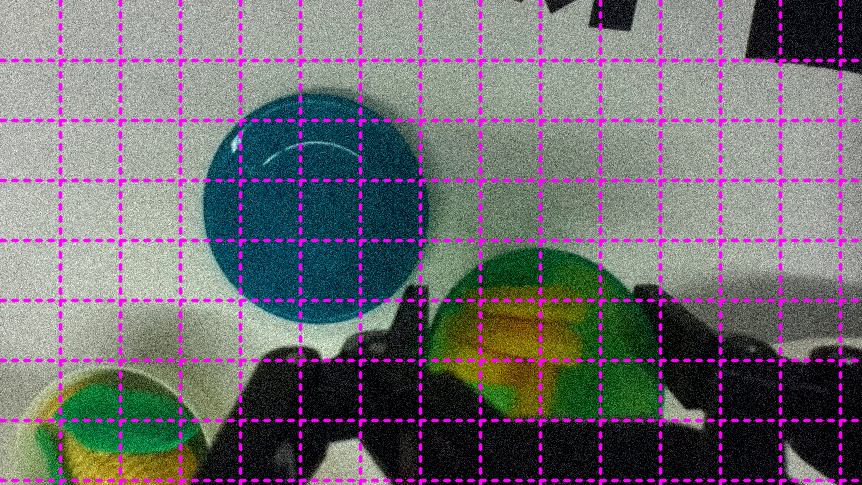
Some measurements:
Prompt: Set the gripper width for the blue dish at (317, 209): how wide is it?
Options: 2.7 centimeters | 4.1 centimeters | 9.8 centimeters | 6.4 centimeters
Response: 9.8 centimeters

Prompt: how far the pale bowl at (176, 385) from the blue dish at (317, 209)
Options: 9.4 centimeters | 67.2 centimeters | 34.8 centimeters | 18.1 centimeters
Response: 9.4 centimeters

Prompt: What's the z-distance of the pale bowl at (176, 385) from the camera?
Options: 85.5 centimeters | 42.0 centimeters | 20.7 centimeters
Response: 20.7 centimeters

